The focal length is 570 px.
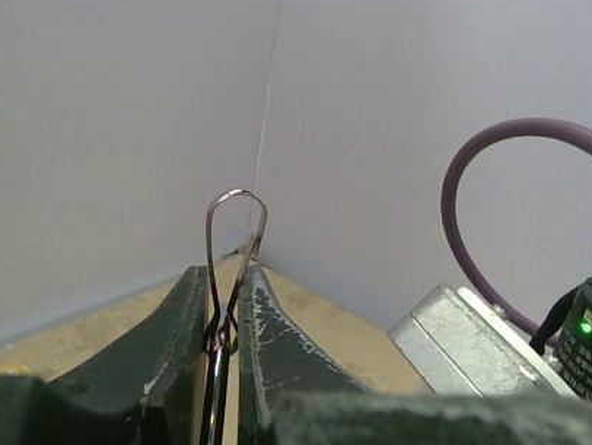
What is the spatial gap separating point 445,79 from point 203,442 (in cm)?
69.6

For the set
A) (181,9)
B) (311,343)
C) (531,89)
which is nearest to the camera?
(311,343)

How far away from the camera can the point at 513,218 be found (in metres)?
0.715

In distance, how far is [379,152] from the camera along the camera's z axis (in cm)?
81.5

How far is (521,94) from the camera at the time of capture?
678 millimetres

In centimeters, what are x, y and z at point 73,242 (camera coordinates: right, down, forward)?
(-28.8, 2.6, 71.9)

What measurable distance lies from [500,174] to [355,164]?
213mm

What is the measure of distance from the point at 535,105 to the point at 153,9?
47.8 centimetres

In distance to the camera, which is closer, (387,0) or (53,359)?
(53,359)

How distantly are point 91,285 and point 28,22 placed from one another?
357 millimetres

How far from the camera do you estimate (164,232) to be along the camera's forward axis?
842 mm

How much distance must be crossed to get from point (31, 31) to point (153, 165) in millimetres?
253

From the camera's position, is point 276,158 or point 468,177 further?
point 276,158

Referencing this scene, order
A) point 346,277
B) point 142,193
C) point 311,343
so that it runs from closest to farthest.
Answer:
point 311,343 < point 142,193 < point 346,277

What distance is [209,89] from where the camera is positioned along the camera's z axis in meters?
0.816

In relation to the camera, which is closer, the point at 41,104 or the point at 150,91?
the point at 41,104

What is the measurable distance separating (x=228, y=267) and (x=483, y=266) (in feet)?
1.288

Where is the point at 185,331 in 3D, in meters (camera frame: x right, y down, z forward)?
(-0.019, 0.019, 0.098)

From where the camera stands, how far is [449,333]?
16.5cm

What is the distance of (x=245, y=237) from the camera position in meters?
1.006

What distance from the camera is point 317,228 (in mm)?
915

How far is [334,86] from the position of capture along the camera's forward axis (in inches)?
33.02

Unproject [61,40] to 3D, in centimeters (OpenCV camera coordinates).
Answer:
(-26.4, -20.5, 60.8)
